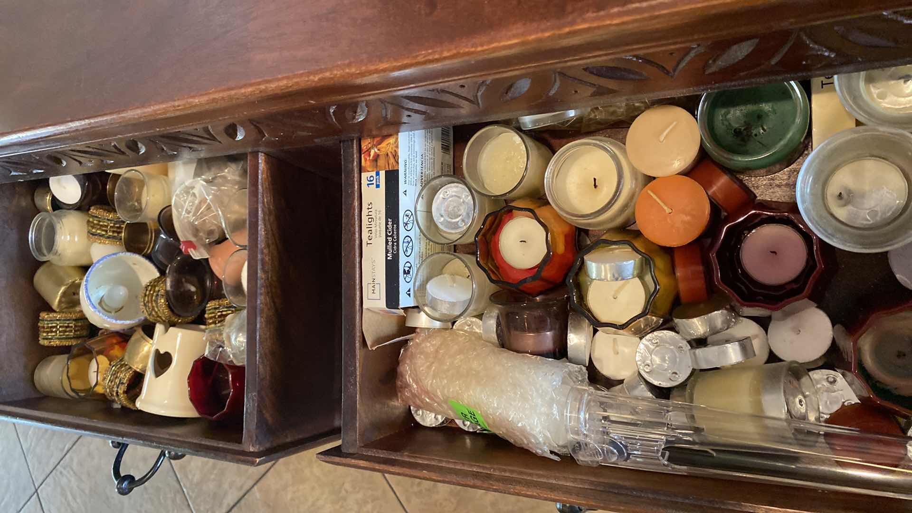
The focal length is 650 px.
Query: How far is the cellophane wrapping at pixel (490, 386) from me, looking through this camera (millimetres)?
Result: 475
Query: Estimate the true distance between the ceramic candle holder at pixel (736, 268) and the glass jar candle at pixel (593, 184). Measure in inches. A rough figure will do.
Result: 4
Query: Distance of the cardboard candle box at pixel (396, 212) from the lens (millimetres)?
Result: 493
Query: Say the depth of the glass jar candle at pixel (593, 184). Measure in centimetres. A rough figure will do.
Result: 46
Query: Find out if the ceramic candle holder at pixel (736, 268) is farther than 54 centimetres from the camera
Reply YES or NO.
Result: NO
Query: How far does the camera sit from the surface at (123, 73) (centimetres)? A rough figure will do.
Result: 45
